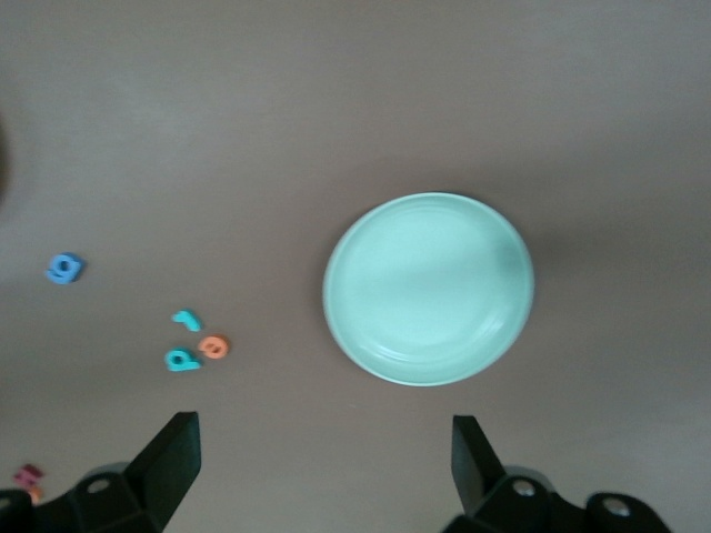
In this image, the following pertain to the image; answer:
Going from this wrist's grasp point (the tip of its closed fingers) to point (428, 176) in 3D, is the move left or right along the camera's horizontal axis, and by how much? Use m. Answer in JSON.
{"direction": "right", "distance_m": 0.076}

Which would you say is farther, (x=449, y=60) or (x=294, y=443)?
(x=294, y=443)

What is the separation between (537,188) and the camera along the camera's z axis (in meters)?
0.406

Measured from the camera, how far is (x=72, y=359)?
46.0 cm

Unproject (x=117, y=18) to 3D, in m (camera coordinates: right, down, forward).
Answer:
(-0.204, -0.212, 0.361)

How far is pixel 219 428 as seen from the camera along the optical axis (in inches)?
19.25

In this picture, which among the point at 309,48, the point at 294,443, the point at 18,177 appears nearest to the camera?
the point at 309,48

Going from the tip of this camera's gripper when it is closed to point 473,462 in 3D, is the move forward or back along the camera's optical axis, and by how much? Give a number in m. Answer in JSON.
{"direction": "back", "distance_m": 0.046}

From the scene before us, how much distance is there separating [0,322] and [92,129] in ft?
0.766

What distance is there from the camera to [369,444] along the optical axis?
49.7 cm

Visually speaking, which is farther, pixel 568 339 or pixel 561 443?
pixel 561 443

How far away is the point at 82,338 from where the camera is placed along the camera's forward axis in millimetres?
452

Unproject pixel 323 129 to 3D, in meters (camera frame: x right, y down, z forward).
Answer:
(-0.031, -0.126, 0.389)

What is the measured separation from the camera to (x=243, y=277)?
0.433 meters

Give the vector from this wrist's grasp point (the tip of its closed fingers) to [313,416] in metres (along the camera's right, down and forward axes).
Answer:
(-0.039, 0.108, 0.321)

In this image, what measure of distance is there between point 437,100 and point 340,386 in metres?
0.308

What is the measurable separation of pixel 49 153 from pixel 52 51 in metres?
0.088

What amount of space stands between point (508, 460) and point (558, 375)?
122 millimetres

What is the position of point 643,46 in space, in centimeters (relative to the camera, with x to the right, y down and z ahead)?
(24.7, -19.3, 36.9)

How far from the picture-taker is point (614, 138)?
1.288 feet

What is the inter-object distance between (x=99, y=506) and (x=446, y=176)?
1.196 feet

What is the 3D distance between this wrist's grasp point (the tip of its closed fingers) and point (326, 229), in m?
0.273

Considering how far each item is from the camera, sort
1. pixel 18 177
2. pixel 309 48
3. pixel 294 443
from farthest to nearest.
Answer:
pixel 294 443 → pixel 18 177 → pixel 309 48

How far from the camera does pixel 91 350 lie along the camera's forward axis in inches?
17.99

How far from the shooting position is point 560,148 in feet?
1.296

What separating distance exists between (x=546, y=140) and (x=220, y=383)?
0.413 m

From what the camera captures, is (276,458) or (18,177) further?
(276,458)
